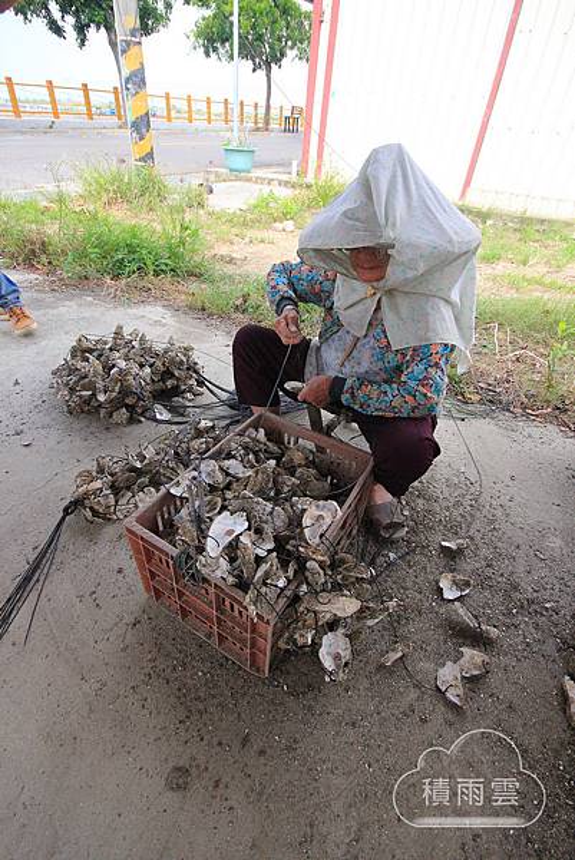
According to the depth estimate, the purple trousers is 1.32 metres from the camera.
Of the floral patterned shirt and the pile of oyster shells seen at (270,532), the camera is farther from the floral patterned shirt.
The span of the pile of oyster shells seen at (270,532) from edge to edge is 0.42 metres.
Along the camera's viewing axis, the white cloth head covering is 1.05 metres out.
